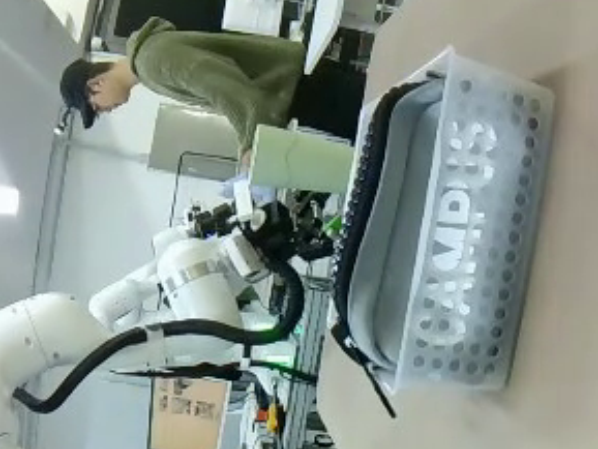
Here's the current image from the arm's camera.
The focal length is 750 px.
Tell me: point (497, 418) or point (193, 435), which is nearer the camera?
=> Point (497, 418).
Compute the depth difference, point (197, 410) minus point (586, 46).
=> 2758 millimetres.
dist point (193, 435) to the basket near (483, 232)?
=> 2989 millimetres.
What's the z-distance of point (565, 71) from the camera?
=> 505 millimetres.
Tell me how far into the scene the basket near (483, 232) sits, measured from the camera.
=> 450 millimetres.
Less than 900 millimetres from the camera: is that where point (522, 191) is? True or false?
=> True.
distance from camera to point (460, 108)?
=> 447 millimetres.
